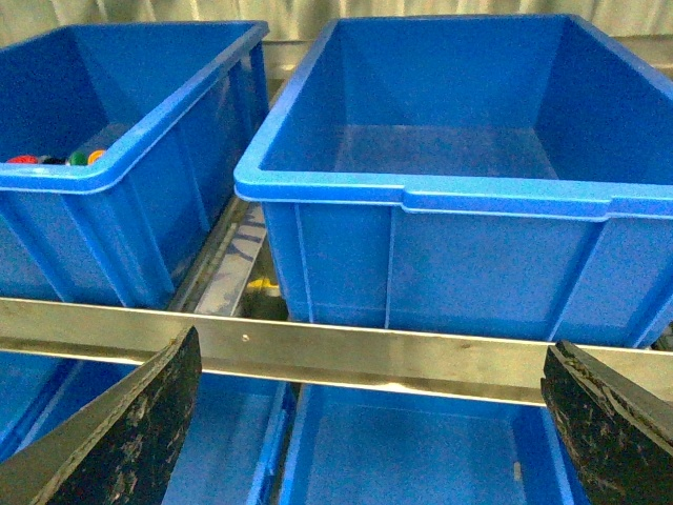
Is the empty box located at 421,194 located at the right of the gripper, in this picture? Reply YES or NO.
YES
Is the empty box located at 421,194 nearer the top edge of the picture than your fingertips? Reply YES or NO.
YES
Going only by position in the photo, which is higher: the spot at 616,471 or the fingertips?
the fingertips
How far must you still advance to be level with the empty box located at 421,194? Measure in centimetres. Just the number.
16.1
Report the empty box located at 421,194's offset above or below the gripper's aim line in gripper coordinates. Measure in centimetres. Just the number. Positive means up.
-2.3
